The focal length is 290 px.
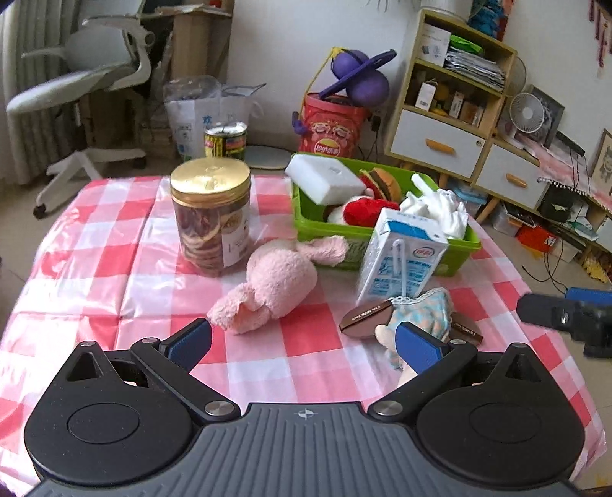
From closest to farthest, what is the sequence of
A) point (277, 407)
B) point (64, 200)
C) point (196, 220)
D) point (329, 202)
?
1. point (277, 407)
2. point (196, 220)
3. point (329, 202)
4. point (64, 200)

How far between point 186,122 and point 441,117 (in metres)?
0.96

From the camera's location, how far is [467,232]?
1.160 feet

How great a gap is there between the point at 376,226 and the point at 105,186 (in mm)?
461

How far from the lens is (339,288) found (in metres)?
0.32

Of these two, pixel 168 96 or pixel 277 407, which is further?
pixel 168 96

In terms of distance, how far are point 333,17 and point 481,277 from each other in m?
1.19

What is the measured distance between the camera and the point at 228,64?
3.668 ft

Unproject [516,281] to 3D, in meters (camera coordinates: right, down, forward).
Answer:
(0.358, 0.040, 0.388)

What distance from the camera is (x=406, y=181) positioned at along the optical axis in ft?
1.56

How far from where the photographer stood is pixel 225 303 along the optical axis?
243mm

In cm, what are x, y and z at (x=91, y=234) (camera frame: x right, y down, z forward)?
(-30.3, -3.4, 32.2)

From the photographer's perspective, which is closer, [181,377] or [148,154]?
[181,377]

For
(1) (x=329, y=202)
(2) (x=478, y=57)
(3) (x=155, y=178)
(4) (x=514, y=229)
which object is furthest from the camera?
(4) (x=514, y=229)

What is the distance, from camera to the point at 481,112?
0.90 meters

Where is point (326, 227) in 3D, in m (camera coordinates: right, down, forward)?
(0.021, -0.032, 0.292)

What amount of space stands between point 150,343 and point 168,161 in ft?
4.21

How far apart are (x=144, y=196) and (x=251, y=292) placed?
0.28 meters

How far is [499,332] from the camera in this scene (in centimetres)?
30.0

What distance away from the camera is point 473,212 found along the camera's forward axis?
114.4cm

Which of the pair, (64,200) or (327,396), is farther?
(64,200)

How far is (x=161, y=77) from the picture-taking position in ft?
2.95

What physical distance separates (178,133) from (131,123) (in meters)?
0.71
